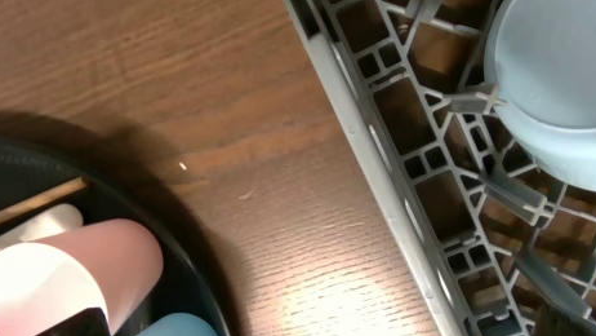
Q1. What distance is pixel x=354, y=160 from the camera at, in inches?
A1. Close to 10.8 in.

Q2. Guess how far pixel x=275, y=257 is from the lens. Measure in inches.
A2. 11.6 in from the camera.

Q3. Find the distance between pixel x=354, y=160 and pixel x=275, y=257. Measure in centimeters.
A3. It's about 8.8 cm.

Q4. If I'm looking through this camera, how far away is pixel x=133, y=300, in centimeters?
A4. Estimated at 25.6 cm.

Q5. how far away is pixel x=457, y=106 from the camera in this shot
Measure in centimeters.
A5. Its depth is about 22.5 cm.

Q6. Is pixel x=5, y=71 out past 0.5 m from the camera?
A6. No.

